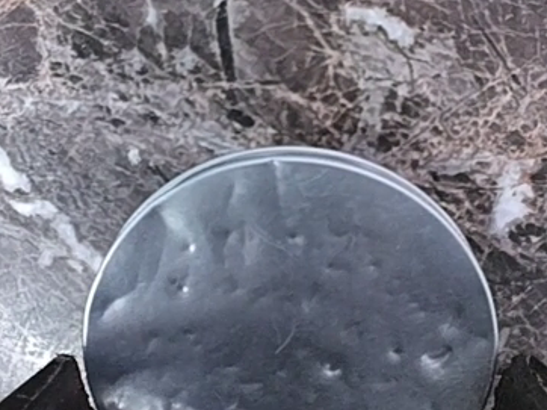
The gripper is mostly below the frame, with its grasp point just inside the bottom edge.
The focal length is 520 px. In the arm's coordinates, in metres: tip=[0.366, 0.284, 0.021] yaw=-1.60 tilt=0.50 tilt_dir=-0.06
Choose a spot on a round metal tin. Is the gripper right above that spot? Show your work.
Round metal tin: at (290, 323)
Going straight down, the gripper lands at: (292, 391)
Gap right in the image ≈ 0.000 m
Gap up in the image ≈ 0.017 m
Image right, in the arm's axes = (cos(yaw), sin(yaw)) = (cos(-1.60), sin(-1.60)) = (-0.029, -1.000)
Image up, in the arm's axes = (-sin(yaw), cos(yaw)) = (1.000, -0.029)
Move = gap right × image right + gap up × image up = 0.000 × (-0.029, -1.000) + 0.017 × (1.000, -0.029) = (0.017, 0.000) m
Target = tip + move = (0.366, 0.284) + (0.017, 0.000) = (0.383, 0.284) m
Length of the move = √(0.017² + 0.000²) = 0.017 m
Lined up (within 0.02 m)? 0.017 < 0.02, so yes
